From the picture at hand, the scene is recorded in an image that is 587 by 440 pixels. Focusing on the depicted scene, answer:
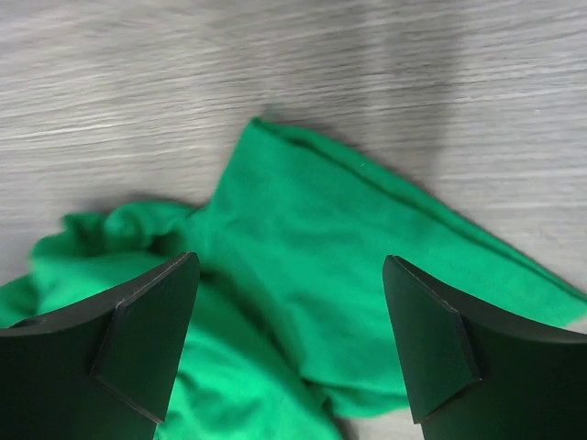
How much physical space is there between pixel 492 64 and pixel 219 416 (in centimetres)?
25.5

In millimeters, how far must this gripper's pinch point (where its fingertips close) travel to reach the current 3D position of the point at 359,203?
43

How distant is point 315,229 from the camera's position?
6.91 inches

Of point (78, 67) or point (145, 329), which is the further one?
point (78, 67)

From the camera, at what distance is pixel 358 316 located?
0.649 ft

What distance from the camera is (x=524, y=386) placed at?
5.9 centimetres

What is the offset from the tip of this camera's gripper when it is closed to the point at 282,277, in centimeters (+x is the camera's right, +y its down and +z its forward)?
(-0.4, 1.3, 4.6)

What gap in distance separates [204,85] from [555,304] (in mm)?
186

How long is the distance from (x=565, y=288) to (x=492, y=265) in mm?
32

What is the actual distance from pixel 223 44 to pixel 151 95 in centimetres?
4.5

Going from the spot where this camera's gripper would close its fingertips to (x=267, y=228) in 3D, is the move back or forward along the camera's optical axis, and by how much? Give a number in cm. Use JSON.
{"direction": "forward", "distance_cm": 3.2}

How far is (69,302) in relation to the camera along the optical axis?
0.184 metres

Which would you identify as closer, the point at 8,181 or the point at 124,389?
the point at 124,389

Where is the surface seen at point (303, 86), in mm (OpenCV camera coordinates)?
(3, -53, 144)

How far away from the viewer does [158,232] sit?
196 mm

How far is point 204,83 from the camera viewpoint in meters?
0.154

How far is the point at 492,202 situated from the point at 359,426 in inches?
7.75

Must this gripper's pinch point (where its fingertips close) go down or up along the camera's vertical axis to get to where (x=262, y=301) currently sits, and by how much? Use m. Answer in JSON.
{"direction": "down", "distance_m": 0.028}

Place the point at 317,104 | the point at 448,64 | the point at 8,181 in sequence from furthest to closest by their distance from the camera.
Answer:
1. the point at 8,181
2. the point at 317,104
3. the point at 448,64

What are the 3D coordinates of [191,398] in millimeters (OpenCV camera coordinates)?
(-69, 118, 236)

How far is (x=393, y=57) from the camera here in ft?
0.425

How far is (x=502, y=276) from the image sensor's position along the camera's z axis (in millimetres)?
162

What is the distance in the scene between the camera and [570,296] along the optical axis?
0.158m

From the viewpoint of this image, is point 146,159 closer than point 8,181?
Yes

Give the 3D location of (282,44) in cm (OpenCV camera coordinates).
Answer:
(-0.5, -6.7, 13.8)

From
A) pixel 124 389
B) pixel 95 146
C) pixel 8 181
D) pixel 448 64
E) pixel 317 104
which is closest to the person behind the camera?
pixel 124 389
